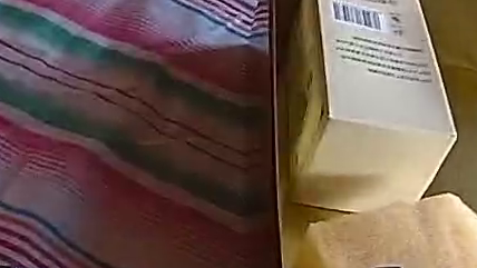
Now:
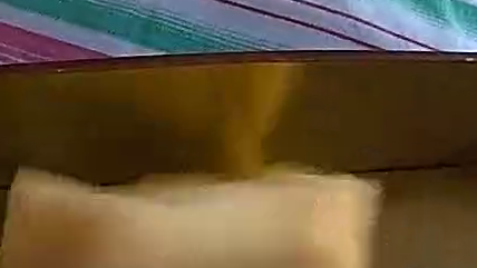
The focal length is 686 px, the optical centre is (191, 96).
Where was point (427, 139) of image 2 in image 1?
out of view
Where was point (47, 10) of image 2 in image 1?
out of view
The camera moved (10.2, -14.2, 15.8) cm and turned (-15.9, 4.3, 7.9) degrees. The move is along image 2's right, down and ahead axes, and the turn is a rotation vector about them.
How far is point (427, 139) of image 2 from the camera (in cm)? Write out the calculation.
Match in image 1: out of view, so can't triangulate
Depth by eye ≈ 15.8 cm
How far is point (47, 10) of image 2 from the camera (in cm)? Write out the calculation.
Match in image 1: out of view, so can't triangulate
Depth by eye ≈ 18.5 cm
